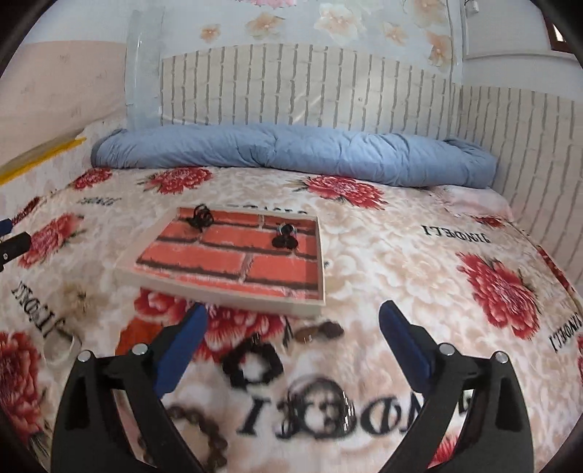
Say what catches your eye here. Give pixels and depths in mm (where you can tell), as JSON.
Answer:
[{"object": "black scrunchie", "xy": [253, 364], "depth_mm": 224}, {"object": "rolled blue duvet", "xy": [292, 151], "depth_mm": 783}, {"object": "shallow tray", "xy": [233, 300], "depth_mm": 278}, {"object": "brown chain", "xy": [197, 426]}, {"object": "coloured band", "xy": [286, 237]}]

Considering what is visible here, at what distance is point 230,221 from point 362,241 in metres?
0.283

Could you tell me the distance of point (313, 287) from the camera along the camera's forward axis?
33.6 cm

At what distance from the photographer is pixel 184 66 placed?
905 mm

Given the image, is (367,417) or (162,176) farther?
(162,176)

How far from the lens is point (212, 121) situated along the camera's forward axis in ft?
3.632

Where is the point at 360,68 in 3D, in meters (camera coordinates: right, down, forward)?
(0.364, -0.906, 0.899)

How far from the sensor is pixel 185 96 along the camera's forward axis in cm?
101.5

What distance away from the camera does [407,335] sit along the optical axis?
80 millimetres

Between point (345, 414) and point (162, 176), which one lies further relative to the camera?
point (162, 176)

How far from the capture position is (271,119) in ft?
3.600

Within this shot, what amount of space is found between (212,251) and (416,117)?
1.278m

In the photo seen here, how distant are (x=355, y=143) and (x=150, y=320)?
2.840ft

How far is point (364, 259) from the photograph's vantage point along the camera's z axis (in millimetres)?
394

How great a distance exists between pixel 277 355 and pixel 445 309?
0.277 m

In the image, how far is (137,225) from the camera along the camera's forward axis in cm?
43.3

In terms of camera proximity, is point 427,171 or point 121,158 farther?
point 121,158

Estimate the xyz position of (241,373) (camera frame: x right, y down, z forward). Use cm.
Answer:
(-5.6, 14.9, 21.0)
